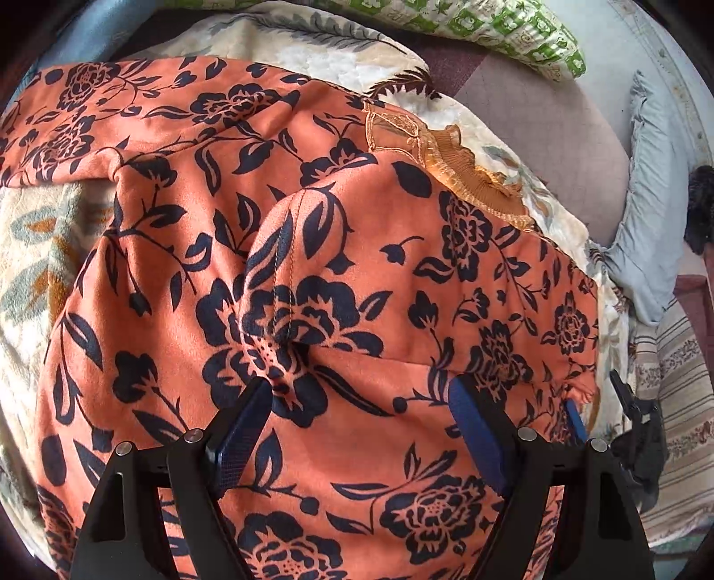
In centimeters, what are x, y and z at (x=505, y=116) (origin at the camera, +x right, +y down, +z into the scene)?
(23.4, -29.6, 32.0)

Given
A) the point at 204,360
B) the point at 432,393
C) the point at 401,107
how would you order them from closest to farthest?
the point at 204,360, the point at 432,393, the point at 401,107

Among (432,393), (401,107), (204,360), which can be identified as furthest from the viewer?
(401,107)

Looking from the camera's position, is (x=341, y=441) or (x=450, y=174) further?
(x=450, y=174)

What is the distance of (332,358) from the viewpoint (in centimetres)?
14.5

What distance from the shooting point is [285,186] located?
0.513 feet

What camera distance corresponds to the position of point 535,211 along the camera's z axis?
13.14 inches

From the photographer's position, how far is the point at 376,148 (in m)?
0.195

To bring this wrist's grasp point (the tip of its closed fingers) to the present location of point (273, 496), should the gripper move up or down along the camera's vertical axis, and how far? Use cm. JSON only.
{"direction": "down", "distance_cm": 6.2}

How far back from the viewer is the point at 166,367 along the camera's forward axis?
10.4cm

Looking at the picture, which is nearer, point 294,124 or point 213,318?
point 213,318

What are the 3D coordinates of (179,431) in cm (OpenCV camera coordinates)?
(-8.2, 5.9, 9.7)

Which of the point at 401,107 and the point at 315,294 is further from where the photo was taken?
the point at 401,107

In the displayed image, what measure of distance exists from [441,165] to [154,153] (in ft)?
0.728

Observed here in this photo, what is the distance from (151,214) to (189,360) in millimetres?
76

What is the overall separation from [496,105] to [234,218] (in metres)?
0.427

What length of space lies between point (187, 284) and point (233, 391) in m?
0.056

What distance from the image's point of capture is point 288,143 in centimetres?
16.4

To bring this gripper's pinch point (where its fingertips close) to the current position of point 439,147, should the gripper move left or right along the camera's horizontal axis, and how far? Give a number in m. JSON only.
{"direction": "right", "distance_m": 0.075}

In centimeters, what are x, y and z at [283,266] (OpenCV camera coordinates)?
(-3.4, -1.6, 12.1)

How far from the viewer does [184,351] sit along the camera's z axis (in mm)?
110

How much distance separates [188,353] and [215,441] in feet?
0.196

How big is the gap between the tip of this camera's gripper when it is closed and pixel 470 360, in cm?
8.4

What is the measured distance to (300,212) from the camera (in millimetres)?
121

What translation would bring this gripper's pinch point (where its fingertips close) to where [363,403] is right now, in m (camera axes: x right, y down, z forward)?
(0.003, 0.019, 0.010)

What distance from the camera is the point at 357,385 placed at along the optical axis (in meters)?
0.147

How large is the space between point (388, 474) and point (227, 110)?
0.808 ft
